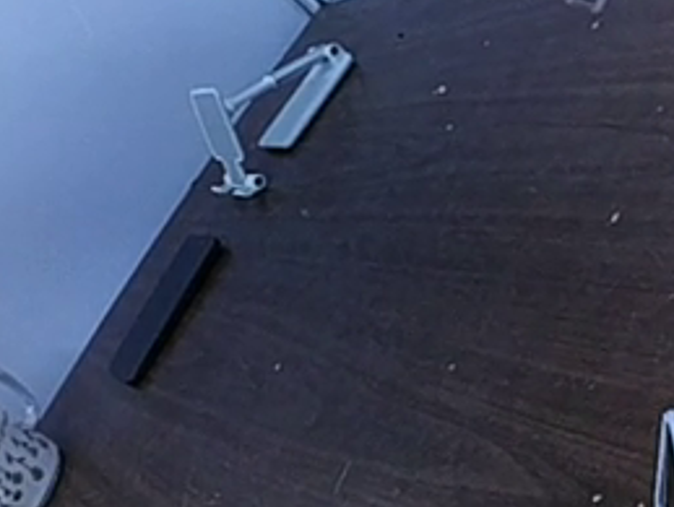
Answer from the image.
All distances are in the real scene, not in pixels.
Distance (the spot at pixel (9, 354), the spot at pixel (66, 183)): 189 mm
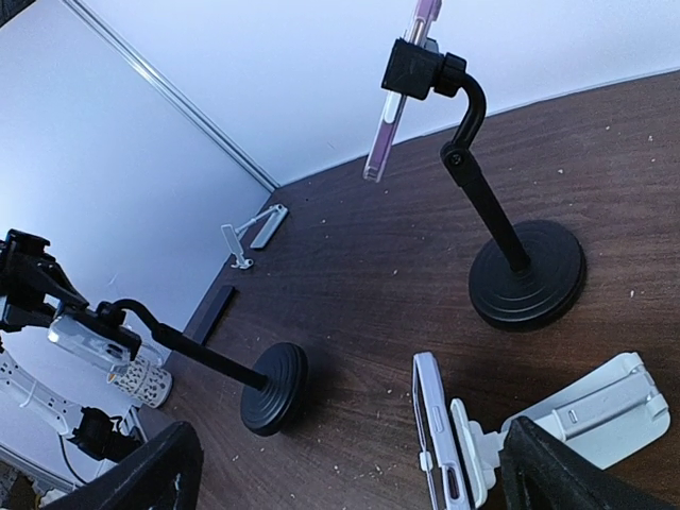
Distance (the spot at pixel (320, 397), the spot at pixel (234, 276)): 476 mm
